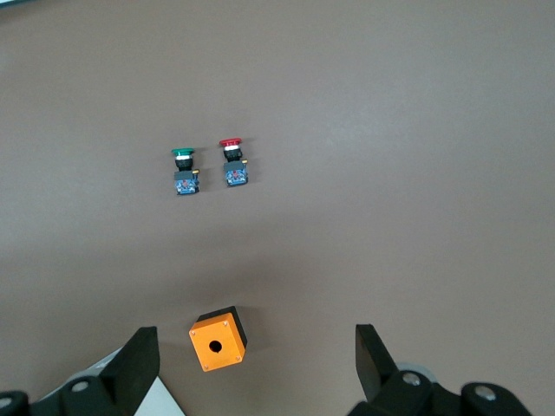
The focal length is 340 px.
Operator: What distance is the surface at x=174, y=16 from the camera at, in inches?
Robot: Approximately 22.3 inches
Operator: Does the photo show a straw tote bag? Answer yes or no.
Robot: No
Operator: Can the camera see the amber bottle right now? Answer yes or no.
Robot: No
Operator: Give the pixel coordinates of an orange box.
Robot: x=218, y=341
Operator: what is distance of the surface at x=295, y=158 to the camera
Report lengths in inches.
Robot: Approximately 22.9 inches
